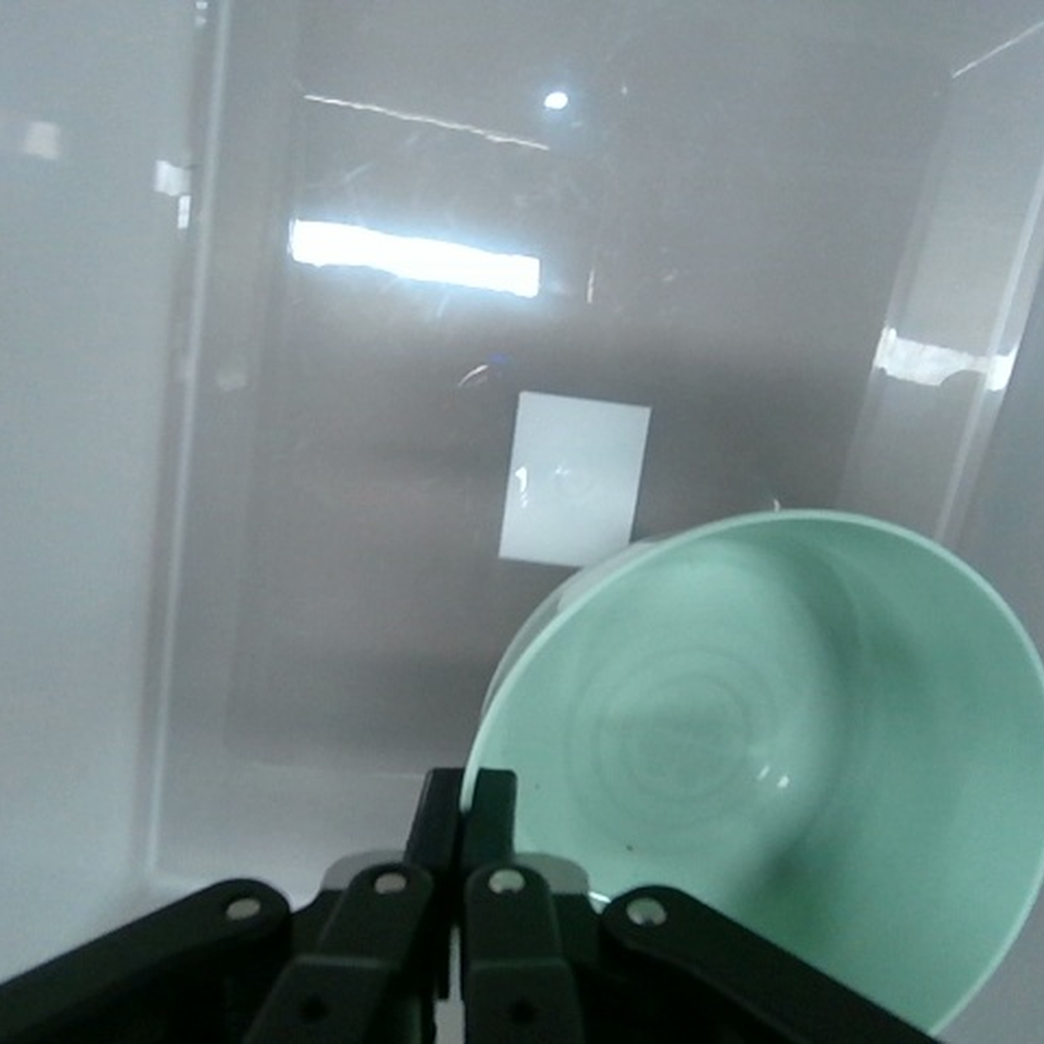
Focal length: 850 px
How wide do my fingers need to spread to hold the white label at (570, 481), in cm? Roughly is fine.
3cm

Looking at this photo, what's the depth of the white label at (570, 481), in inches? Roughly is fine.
9in

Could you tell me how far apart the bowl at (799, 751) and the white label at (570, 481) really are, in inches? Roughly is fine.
4in

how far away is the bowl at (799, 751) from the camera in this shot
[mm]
223mm

